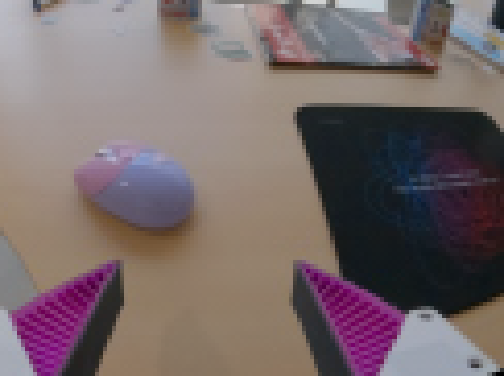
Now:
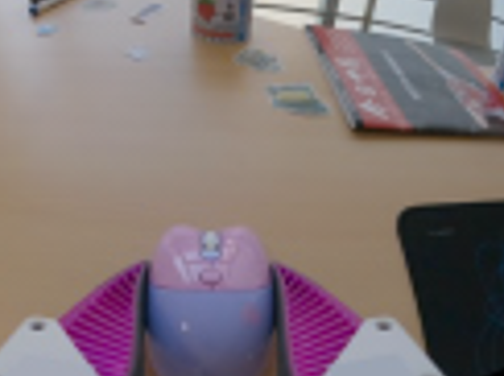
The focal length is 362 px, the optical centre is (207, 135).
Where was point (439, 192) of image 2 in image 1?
[334, 100]
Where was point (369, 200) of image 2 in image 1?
[275, 103]
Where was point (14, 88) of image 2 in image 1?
[31, 57]
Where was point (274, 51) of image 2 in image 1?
[218, 21]
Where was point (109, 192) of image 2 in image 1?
[102, 105]
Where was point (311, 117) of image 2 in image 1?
[240, 61]
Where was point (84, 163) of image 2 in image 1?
[86, 92]
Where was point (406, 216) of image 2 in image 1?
[302, 113]
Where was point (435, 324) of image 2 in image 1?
[323, 171]
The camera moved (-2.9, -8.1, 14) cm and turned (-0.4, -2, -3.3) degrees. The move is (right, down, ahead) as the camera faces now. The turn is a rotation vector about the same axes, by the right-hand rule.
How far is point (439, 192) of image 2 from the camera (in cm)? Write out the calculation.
Same point in image 1: (334, 100)
Lens distortion: too large to triangulate
Depth by eye ≈ 25.0 cm
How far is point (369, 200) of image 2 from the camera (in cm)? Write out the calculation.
Same point in image 1: (275, 103)
Lens distortion: too large to triangulate
Depth by eye ≈ 24.4 cm
